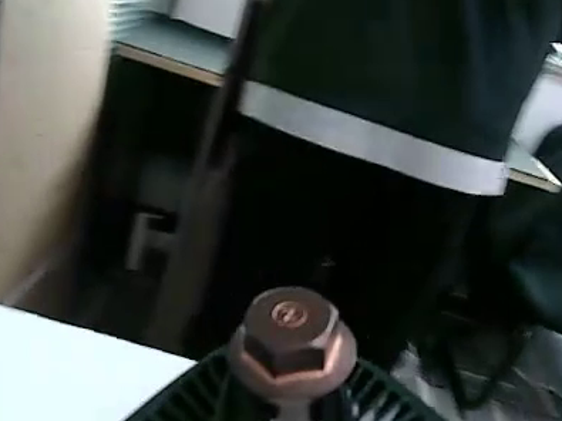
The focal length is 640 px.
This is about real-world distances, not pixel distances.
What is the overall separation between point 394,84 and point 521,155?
0.940 metres

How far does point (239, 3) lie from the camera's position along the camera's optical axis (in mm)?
1851

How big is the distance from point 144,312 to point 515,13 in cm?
125.8

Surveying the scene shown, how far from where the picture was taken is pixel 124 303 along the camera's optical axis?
175.1cm

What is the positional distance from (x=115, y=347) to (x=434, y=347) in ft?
5.088

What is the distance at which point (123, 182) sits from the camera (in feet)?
5.789

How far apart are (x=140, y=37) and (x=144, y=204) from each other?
49.9 cm

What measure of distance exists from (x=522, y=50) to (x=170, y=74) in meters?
1.094

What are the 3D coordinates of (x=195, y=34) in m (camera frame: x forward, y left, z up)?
(1.779, 0.228, 0.471)

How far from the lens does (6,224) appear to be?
1.131 meters

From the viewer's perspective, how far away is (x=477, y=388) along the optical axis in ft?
5.782

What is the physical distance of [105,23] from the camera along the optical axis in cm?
131.0

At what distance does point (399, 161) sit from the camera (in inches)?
33.17

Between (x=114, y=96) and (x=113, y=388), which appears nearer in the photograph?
(x=113, y=388)

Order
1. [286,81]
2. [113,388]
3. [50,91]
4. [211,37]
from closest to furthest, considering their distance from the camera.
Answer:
[113,388] < [286,81] < [50,91] < [211,37]

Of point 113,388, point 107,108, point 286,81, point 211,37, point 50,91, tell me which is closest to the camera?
point 113,388

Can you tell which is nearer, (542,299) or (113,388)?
(113,388)

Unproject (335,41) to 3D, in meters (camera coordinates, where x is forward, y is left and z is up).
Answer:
(0.837, -0.070, 0.216)

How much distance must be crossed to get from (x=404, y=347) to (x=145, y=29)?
1.064m

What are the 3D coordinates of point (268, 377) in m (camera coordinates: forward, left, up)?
(0.114, 0.002, -0.030)

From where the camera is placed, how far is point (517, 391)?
5.912 ft

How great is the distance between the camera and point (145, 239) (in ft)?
6.053
